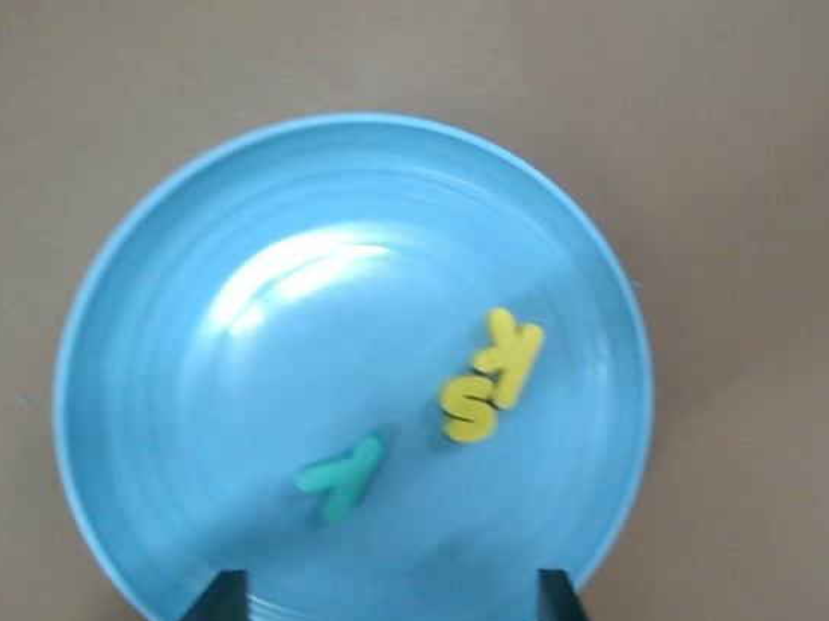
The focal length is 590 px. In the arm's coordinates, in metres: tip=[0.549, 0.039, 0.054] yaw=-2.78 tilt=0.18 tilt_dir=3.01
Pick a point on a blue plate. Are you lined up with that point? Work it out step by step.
Blue plate: pixel (124, 302)
Going straight down, the gripper lands at: (378, 511)
Error right in the picture ≈ -0.079 m
Error up in the picture ≈ 0.080 m
Picture right, in the arm's axes = (cos(yaw), sin(yaw)) = (cos(-2.78), sin(-2.78)) = (-0.935, -0.354)
Picture up, in the arm's axes = (-sin(yaw), cos(yaw)) = (0.354, -0.935)
Move = error right × picture right + error up × picture up = -0.079 × (-0.935, -0.354) + 0.080 × (0.354, -0.935) = (0.102, -0.047) m
New position = tip + move = (0.549, 0.039) + (0.102, -0.047) = (0.651, -0.008) m
Length of the move = √(0.102² + (-0.047)²) = 0.112 m
Lined up (within 0.02 m)? 0.112 ≥ 0.02, so no
